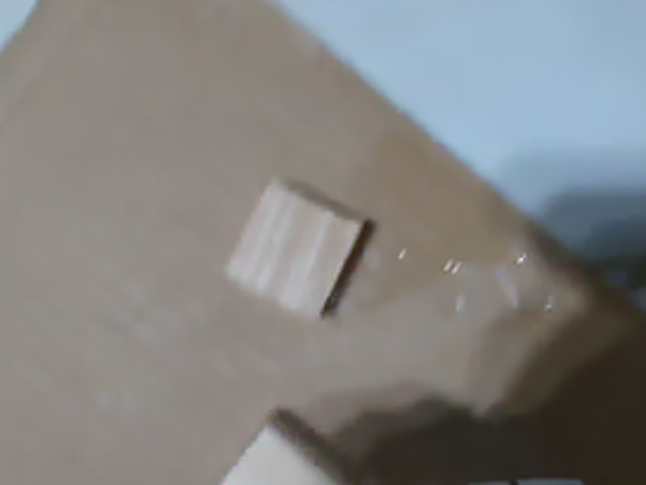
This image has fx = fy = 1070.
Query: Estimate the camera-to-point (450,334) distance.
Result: roughly 0.33 m
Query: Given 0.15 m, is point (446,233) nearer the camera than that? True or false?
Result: false
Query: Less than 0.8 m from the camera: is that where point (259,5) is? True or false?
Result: true
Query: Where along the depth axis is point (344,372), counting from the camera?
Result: roughly 0.33 m
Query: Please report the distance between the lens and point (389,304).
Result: roughly 0.33 m
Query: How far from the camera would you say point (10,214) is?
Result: roughly 0.33 m
